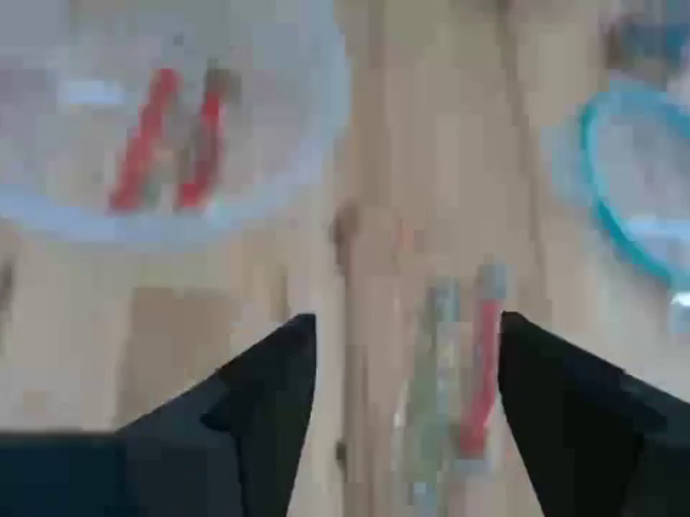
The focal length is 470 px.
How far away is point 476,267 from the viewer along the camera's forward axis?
24.9 cm

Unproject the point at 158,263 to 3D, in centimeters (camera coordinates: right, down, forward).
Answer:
(-7.8, 0.2, 20.0)

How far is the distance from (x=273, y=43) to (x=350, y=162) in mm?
81

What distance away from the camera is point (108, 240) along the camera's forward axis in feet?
0.646

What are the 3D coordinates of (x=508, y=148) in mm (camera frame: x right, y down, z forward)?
(102, -69, 286)

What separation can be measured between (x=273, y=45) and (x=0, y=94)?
0.425 feet

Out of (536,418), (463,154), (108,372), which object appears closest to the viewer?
(536,418)

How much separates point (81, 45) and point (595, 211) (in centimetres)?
30.0

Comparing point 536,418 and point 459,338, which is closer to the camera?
point 536,418

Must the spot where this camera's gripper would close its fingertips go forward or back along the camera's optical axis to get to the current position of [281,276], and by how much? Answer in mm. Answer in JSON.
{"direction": "forward", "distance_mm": 107}

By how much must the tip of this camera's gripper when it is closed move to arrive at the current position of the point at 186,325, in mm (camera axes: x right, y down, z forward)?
(-81, 9, 86)

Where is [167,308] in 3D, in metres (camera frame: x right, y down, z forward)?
(-0.073, 0.020, 0.195)

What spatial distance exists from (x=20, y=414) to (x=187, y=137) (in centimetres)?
13.2

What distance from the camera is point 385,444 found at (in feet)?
0.666

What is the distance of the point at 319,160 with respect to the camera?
0.797ft

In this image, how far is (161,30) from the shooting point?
0.240 m

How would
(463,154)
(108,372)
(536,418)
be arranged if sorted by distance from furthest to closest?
(463,154)
(108,372)
(536,418)

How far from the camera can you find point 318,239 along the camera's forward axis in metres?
0.228

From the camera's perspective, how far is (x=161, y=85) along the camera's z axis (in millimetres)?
229

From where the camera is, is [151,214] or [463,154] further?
[463,154]

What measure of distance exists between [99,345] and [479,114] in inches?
9.55

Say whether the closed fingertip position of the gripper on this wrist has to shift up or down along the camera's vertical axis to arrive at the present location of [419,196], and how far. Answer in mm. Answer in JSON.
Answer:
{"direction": "up", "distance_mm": 53}

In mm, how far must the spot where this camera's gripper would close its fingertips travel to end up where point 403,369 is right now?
114

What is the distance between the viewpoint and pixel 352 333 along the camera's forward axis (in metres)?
0.216

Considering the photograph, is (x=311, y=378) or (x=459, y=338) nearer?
(x=311, y=378)

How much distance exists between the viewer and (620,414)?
0.061m

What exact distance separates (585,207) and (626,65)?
0.156 m
